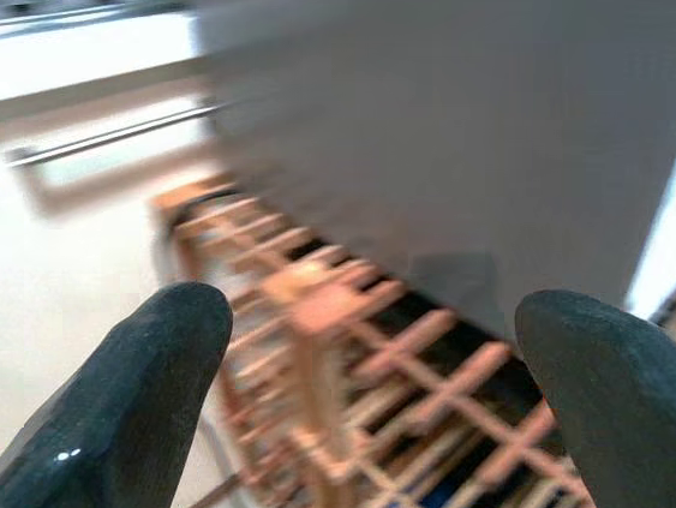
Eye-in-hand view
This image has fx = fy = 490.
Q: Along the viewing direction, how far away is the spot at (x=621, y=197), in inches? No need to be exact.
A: Somewhere near 8 in.
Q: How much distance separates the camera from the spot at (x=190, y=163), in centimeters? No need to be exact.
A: The depth is 53 cm.
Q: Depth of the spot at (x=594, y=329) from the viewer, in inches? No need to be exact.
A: Its depth is about 3 in.
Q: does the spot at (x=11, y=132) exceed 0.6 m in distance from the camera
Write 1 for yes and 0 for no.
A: 0
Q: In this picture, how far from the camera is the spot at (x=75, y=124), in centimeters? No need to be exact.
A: 44 cm, roughly.
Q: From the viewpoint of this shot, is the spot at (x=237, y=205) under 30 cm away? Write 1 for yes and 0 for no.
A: 0
